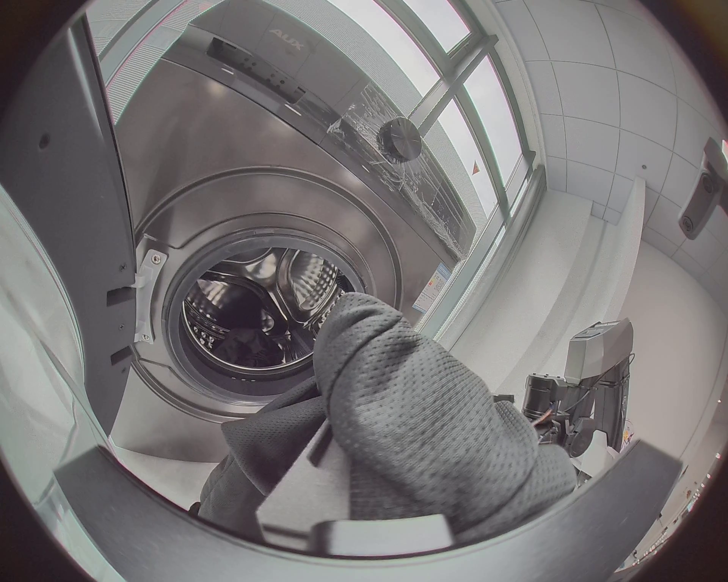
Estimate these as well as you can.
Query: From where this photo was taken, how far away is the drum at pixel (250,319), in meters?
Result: about 0.544m
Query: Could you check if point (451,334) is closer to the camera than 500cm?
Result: yes
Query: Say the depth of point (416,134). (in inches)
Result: about 8.5in
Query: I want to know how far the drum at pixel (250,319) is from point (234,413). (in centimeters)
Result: about 29.5cm
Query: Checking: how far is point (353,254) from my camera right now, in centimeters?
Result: about 28.3cm
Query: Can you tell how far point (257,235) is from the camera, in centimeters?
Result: about 20.1cm
